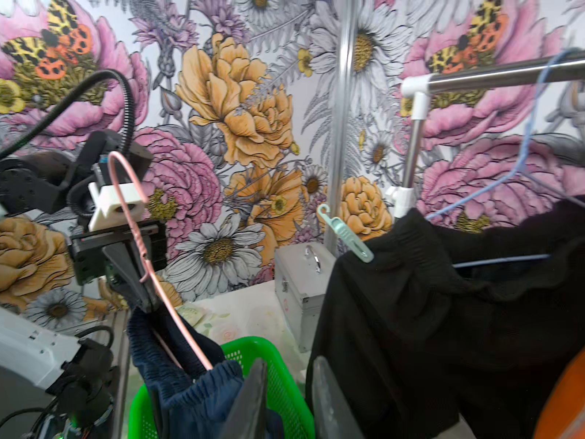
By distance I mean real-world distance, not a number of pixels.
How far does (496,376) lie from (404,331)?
8.10 inches

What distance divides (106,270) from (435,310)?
399 millimetres

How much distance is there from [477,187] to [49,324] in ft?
3.680

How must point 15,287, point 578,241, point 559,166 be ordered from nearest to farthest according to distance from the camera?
point 578,241 → point 559,166 → point 15,287

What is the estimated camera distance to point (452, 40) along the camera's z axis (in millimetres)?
542

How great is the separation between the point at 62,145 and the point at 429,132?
33.91 inches

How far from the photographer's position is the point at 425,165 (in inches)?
24.68

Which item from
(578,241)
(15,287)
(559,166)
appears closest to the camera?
(578,241)

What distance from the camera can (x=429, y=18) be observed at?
0.575m

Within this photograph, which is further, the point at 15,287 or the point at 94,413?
the point at 15,287

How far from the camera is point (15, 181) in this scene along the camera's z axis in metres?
0.290

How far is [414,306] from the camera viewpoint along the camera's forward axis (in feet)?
0.984

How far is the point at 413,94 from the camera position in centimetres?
39.3

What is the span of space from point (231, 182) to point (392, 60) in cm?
54.7

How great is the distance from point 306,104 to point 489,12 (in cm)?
45.6

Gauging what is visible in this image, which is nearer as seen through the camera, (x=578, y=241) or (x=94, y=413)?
(x=578, y=241)

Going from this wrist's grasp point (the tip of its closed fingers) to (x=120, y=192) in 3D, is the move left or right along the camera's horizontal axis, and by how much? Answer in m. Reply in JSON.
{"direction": "left", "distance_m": 0.165}

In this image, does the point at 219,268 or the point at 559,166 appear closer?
the point at 559,166

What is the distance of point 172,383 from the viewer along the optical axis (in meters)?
0.225

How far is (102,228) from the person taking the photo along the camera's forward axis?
10.92 inches

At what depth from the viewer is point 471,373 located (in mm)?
361

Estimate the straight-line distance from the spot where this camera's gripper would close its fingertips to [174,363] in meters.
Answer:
0.233

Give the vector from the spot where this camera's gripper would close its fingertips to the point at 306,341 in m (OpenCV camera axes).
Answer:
(0.034, 0.233, 0.513)

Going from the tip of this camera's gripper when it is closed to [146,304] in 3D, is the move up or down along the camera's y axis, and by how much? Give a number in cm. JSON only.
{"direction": "down", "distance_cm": 3.2}

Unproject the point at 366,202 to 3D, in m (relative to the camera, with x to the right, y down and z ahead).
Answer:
(0.245, -0.052, 0.826)

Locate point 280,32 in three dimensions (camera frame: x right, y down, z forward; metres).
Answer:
(-0.035, -0.481, 0.701)

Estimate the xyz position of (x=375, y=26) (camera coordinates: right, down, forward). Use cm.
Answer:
(22.8, -49.5, 70.3)
